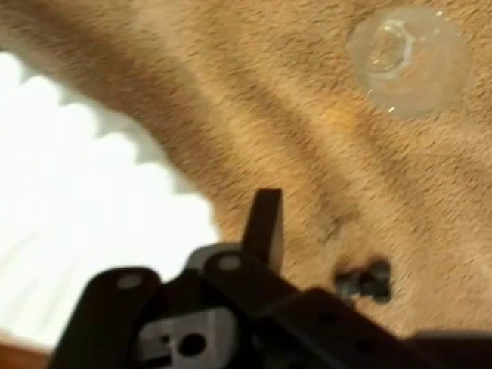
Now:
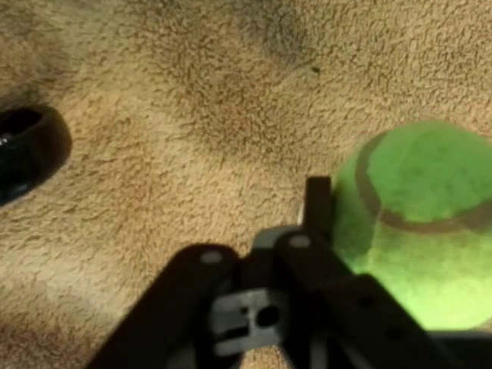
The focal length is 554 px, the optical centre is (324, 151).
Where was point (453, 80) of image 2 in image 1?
out of view
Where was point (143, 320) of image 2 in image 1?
on the gripper
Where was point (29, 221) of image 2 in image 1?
out of view
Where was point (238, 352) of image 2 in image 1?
on the gripper
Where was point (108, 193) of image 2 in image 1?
out of view
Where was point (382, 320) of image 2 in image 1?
on the gripper
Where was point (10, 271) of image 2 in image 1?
out of view
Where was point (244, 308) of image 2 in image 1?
on the gripper
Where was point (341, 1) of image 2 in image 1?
out of view
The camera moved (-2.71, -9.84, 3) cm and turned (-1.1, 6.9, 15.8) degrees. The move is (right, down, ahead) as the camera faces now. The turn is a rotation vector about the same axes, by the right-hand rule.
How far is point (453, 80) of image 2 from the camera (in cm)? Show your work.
In image 1: out of view, so can't triangulate
Depth ≈ 27.7 cm
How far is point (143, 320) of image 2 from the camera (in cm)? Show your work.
In image 1: it moves with the camera, so can't triangulate
Depth ≈ 9.6 cm
